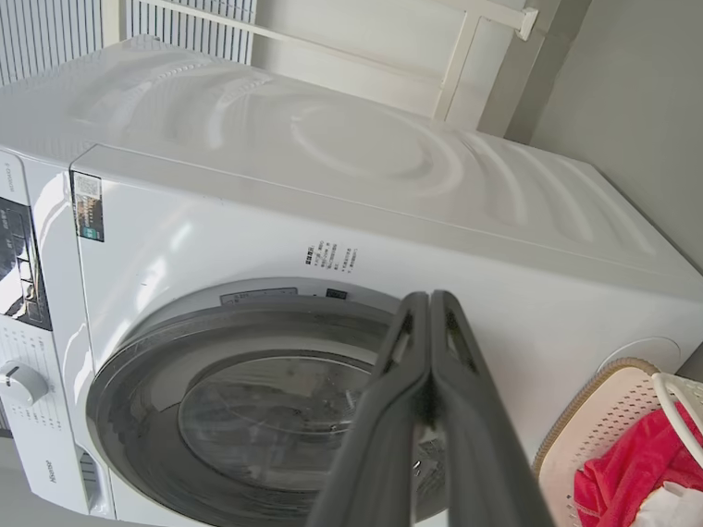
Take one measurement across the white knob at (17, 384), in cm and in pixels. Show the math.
Physical size ≈ 5.5 cm
Endpoints: (0, 367), (35, 401)
Size in pixels = √((35 − 0)² + (401 − 367)²) = 49 px
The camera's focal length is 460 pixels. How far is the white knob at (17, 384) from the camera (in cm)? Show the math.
Distance from the camera = focal length × physical size ÷ size in pixels = 460 × 5.5 ÷ 49 = 51.6 cm
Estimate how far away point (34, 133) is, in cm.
40.5
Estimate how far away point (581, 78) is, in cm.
101.4
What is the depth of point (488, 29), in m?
1.250
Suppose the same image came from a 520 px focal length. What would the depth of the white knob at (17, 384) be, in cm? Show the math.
Distance from the camera = focal length × physical size ÷ size in pixels = 520 × 5.5 ÷ 49 = 58.4 cm
